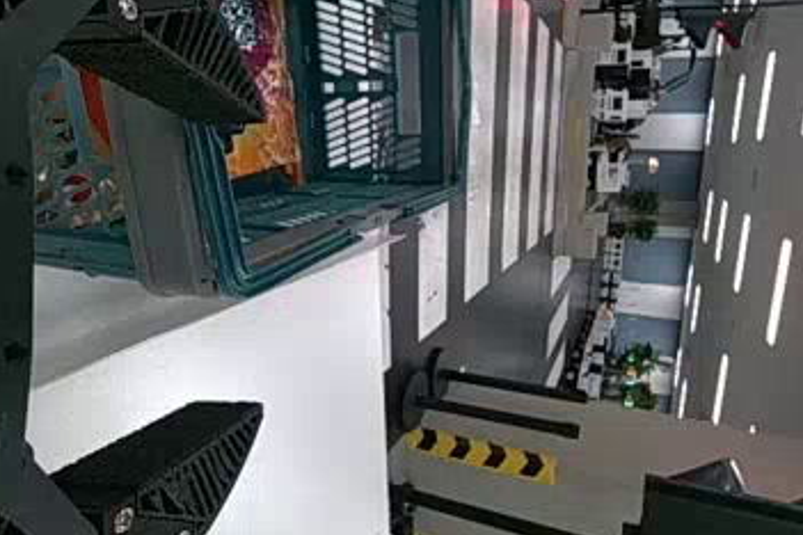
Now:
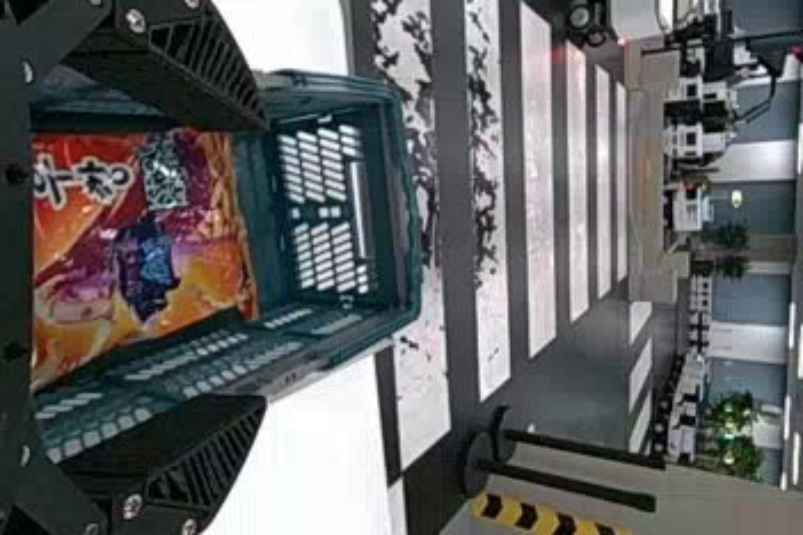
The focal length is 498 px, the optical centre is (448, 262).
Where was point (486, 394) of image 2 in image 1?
[423, 334]
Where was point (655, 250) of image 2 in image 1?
[578, 209]
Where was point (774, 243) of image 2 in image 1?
[680, 209]
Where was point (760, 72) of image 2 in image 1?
[683, 44]
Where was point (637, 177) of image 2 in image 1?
[567, 136]
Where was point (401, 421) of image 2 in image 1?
hidden
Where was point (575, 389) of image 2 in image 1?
[502, 335]
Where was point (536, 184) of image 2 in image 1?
[479, 131]
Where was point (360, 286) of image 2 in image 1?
[398, 163]
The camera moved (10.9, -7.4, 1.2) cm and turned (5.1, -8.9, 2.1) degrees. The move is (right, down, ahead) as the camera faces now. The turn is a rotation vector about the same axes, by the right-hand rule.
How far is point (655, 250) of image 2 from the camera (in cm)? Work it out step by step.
In image 1: (578, 209)
Lens distortion: small
Without the rotation = (578, 209) rotated by (-5.1, 8.9, -2.1) degrees = (662, 246)
Disparity in x = 662 - 655 = 7 px, too small to triangulate
Depth: about 706.4 cm
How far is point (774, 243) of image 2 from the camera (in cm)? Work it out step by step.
In image 1: (680, 209)
Lens distortion: small
Without the rotation = (680, 209) rotated by (-5.1, 8.9, -2.1) degrees = (779, 240)
Disparity in x = 779 - 774 = 5 px, too small to triangulate
Depth: about 1265.0 cm
